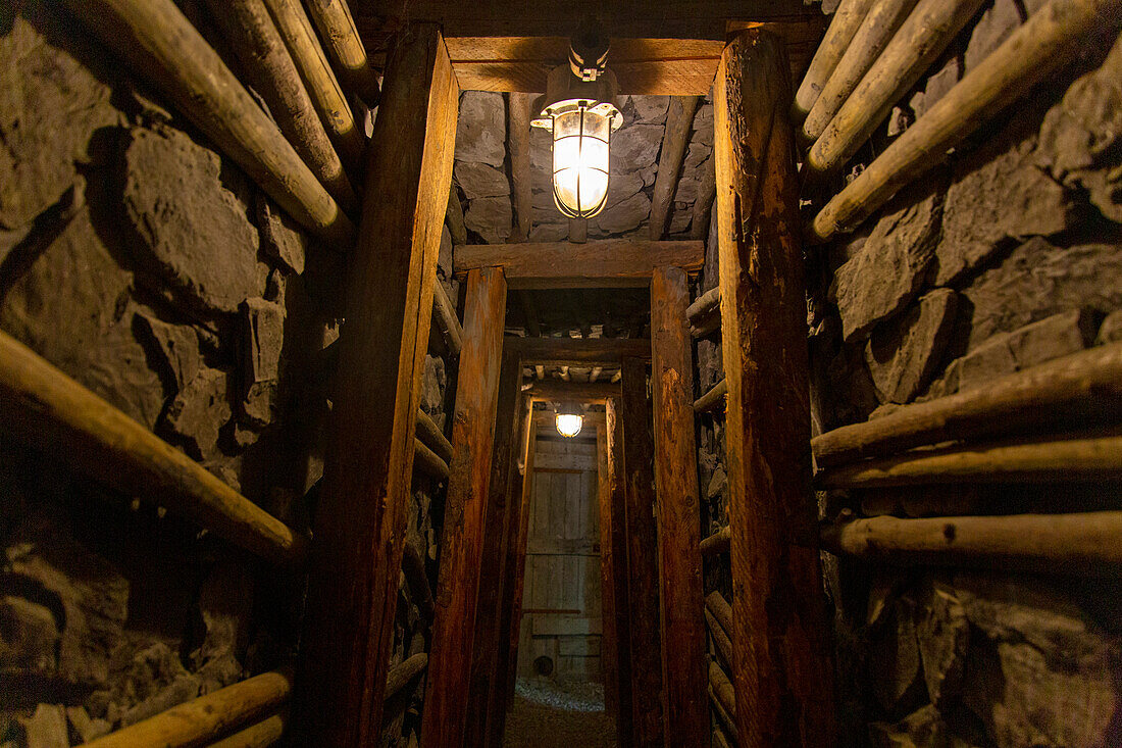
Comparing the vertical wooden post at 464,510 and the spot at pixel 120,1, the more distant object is the vertical wooden post at 464,510.
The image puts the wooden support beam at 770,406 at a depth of 1.3 m.
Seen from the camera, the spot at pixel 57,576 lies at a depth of 0.8 m.
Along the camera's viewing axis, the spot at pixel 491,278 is 2.7 m out.
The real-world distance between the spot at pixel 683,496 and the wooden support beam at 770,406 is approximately 1.2 m.
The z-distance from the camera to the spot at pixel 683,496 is 2.4 m.
